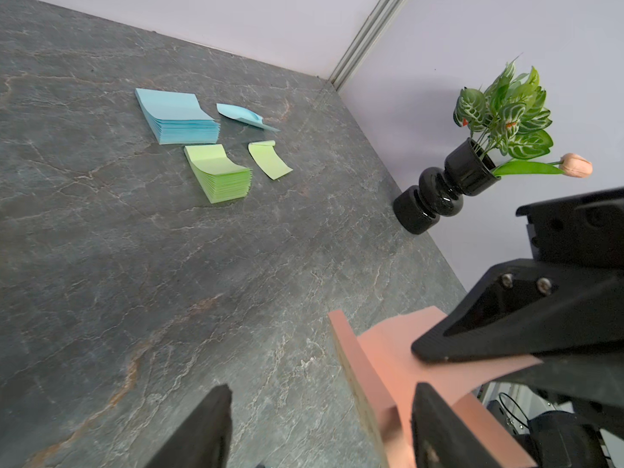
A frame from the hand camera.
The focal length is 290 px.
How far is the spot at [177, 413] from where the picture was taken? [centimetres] 23.1 centimetres
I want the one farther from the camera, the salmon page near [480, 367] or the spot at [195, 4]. the spot at [195, 4]
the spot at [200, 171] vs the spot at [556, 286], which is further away the spot at [200, 171]
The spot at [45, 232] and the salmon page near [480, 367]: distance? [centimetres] 31.7 centimetres
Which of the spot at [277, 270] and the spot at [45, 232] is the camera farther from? the spot at [277, 270]
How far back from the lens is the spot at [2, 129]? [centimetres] 26.3 centimetres
